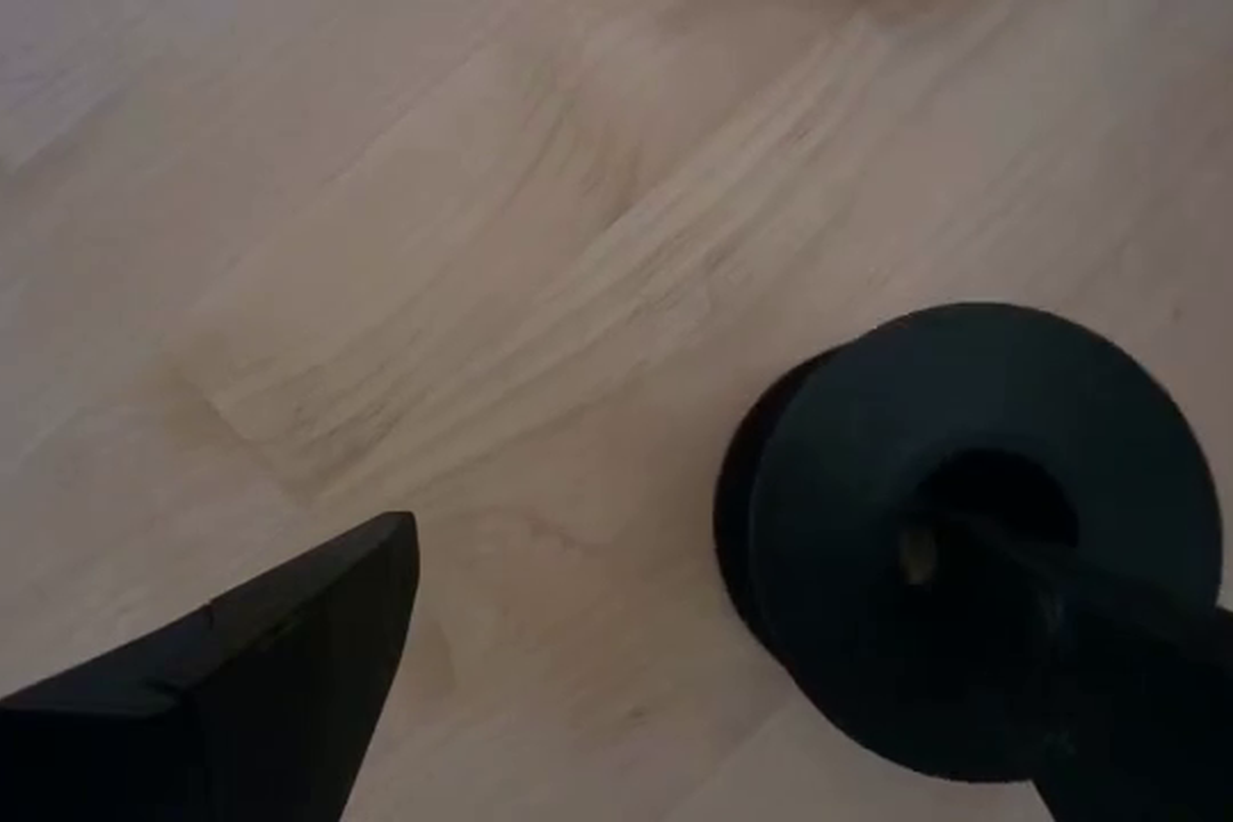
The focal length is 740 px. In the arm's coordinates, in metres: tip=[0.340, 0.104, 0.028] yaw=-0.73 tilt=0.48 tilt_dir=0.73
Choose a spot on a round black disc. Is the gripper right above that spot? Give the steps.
Round black disc: at (980, 409)
Spot straight below the gripper: (652, 538)
Gap right in the picture ≈ 0.046 m
Gap up in the picture ≈ 0.019 m
Picture right, in the arm's axes = (cos(yaw), sin(yaw)) = (cos(-0.73), sin(-0.73)) = (0.745, -0.667)
Picture up, in the arm's axes = (-sin(yaw), cos(yaw)) = (0.667, 0.745)
Move = gap right × picture right + gap up × picture up = 0.046 × (0.745, -0.667) + 0.019 × (0.667, 0.745) = (0.047, -0.017) m
New position = tip + move = (0.340, 0.104) + (0.047, -0.017) = (0.387, 0.087) m
Distance to move = √(0.047² + (-0.017)²) = 0.050 m
Lined up (within 0.02 m)? 0.050 ≥ 0.02, so no
